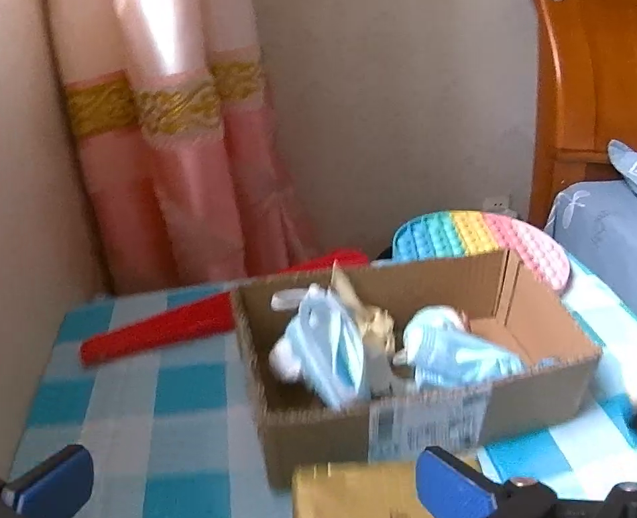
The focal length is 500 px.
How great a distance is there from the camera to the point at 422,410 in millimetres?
259

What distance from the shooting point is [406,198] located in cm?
122.2

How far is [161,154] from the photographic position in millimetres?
494

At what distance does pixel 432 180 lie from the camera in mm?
1214

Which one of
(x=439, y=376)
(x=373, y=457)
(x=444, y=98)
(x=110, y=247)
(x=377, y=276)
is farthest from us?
(x=444, y=98)

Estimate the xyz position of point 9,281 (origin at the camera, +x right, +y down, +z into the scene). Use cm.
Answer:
(-24.5, 1.1, 34.3)

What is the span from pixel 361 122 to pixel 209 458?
3.108 feet

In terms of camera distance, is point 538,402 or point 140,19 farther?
point 140,19

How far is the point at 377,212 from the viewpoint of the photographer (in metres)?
1.224

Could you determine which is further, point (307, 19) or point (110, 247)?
point (307, 19)

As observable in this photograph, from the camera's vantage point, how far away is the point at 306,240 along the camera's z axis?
1.144 m

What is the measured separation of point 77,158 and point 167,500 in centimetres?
45.1

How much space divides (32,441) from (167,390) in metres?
0.113

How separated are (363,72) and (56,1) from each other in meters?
0.734

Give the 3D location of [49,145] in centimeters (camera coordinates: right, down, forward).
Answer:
(-28.2, -13.2, 47.2)

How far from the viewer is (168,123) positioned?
1.540 feet

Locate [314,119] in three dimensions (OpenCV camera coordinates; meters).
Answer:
(-0.003, -0.313, 1.095)

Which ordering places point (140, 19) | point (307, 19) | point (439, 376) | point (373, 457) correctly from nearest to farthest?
point (373, 457)
point (439, 376)
point (140, 19)
point (307, 19)

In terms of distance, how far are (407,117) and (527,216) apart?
45.6 centimetres

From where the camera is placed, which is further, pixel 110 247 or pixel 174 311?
pixel 110 247

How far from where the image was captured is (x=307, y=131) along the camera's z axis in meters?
1.104

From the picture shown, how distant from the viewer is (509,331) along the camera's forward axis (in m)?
0.392

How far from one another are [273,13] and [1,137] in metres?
0.767
